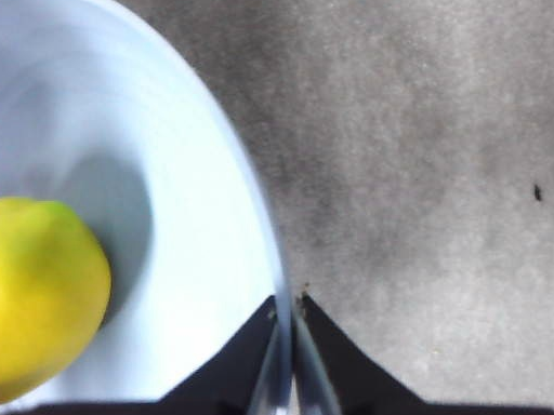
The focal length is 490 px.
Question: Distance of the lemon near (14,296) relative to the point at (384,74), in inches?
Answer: 5.9 in

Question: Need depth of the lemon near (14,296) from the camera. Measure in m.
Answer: 0.155 m

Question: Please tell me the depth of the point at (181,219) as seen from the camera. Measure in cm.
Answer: 17.0 cm

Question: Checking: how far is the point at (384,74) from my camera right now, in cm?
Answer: 18.5 cm

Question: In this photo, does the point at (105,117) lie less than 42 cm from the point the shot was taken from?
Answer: yes

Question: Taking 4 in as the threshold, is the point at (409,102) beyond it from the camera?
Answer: yes

